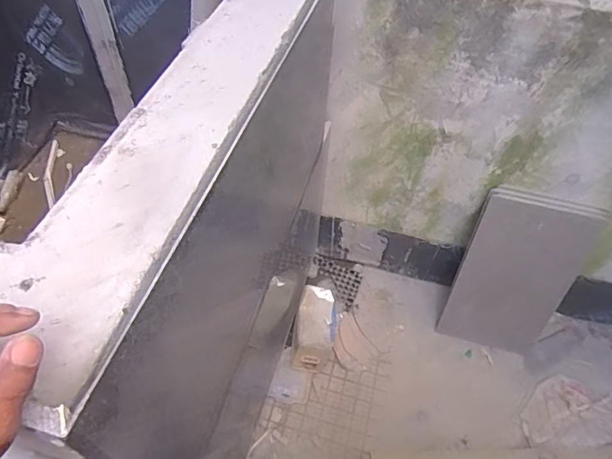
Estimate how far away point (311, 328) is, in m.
1.52
